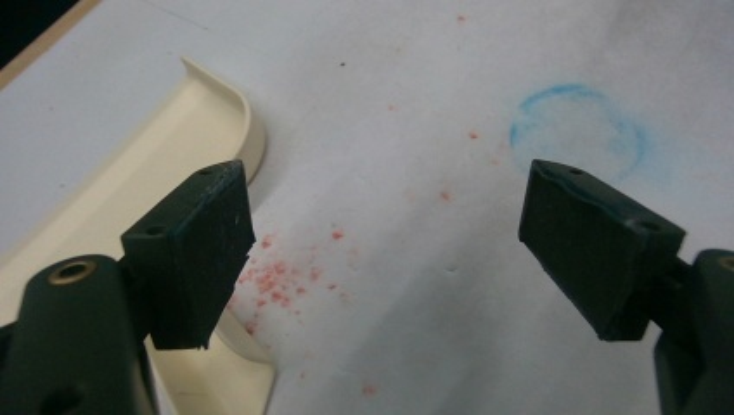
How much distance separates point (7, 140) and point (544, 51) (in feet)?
1.158

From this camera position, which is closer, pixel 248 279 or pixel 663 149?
pixel 663 149

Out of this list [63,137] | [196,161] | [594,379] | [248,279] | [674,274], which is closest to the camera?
[674,274]

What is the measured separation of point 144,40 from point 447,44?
22.7 centimetres

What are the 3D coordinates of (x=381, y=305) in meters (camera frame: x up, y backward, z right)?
(-0.035, -0.136, 0.005)

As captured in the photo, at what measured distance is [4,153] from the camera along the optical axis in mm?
263

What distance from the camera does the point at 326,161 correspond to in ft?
0.567

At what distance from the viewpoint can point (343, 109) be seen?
18.3 cm

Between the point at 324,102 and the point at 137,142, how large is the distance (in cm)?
11.7

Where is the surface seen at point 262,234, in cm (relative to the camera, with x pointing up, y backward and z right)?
(-1.2, -16.5, -4.6)

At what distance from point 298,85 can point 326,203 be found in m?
0.077

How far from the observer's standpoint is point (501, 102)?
15.8 centimetres

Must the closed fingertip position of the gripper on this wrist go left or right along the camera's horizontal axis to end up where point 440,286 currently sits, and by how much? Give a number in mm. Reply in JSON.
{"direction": "right", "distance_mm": 21}

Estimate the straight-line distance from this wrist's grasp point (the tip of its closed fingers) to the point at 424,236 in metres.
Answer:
0.042

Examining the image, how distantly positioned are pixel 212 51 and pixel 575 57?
210mm

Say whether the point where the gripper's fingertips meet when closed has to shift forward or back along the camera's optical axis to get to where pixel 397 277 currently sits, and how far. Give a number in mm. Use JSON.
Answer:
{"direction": "forward", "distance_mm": 31}

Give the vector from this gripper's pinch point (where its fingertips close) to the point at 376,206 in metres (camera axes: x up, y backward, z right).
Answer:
(-0.004, -0.047, -0.001)

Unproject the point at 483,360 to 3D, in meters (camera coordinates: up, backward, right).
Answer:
(-0.048, -0.119, 0.037)

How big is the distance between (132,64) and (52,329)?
0.269 meters

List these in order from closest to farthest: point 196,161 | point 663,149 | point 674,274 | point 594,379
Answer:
1. point 674,274
2. point 594,379
3. point 663,149
4. point 196,161

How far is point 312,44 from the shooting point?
0.213m

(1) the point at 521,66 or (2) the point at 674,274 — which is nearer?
(2) the point at 674,274

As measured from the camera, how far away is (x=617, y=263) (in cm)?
7.4

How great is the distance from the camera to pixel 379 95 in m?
0.180

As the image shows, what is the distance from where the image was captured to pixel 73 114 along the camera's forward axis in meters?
0.259

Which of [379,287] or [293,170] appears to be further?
[293,170]

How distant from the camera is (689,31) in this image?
146 millimetres
